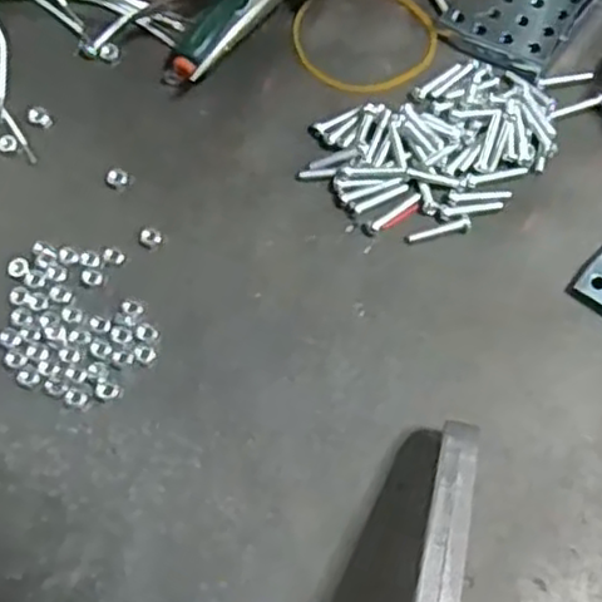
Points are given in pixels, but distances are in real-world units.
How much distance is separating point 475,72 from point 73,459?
7.80 inches

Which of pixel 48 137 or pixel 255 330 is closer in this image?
pixel 255 330

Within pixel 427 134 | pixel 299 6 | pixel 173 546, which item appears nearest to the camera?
pixel 173 546

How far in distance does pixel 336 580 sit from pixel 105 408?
0.09 m

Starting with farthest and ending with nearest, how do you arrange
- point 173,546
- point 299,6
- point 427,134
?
point 299,6 > point 427,134 > point 173,546

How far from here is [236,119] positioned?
0.32m

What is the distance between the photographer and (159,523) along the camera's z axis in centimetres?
27.0

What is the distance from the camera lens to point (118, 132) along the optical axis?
319 millimetres

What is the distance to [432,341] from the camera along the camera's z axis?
281 mm

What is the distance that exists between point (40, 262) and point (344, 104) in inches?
4.86

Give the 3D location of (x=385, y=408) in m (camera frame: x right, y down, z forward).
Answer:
(0.028, 0.035, 0.276)

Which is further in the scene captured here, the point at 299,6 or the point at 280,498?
the point at 299,6

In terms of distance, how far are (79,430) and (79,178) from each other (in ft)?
0.30

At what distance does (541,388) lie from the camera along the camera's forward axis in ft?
0.89

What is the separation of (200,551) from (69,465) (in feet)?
0.17

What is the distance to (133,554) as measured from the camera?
26.8 centimetres

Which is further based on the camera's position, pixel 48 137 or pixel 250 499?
pixel 48 137

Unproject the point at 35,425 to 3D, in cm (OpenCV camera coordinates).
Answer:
(-8.6, 4.0, 28.4)

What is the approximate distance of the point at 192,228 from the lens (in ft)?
0.99

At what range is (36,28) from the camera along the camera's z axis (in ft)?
1.09

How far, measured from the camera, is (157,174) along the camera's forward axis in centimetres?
31.1

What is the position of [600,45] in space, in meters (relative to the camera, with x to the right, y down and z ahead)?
(0.118, -0.100, 0.312)
